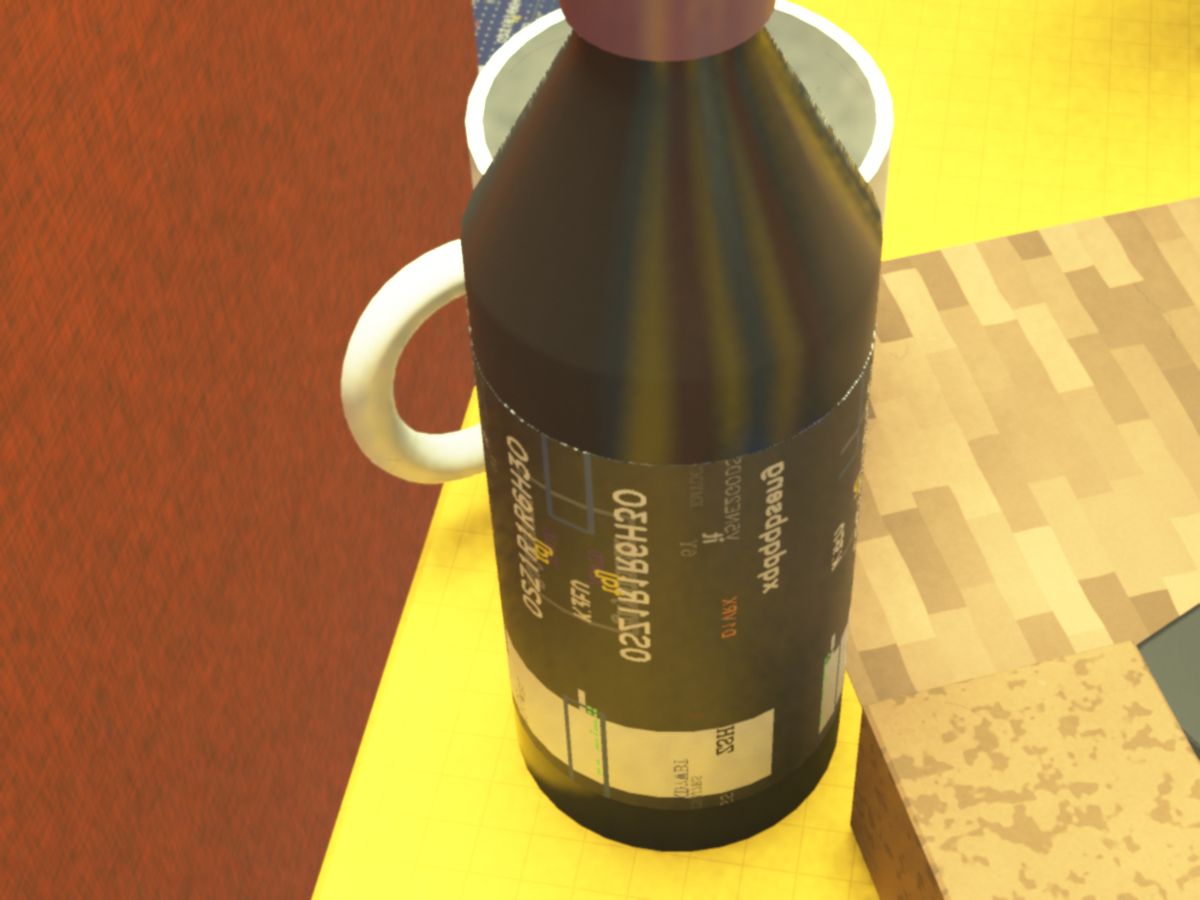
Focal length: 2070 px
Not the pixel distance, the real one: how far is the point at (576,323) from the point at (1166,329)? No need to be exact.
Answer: It's about 23cm.
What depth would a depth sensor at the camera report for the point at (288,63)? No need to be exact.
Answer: 109cm or so.
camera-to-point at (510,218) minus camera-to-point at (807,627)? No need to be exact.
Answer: About -5cm.
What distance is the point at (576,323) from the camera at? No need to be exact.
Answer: The camera is 30cm from the point at (576,323).
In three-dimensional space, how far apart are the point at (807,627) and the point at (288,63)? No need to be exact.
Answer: I'd say 80cm.
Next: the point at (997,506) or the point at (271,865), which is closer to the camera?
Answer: The point at (997,506) is the nearer one.
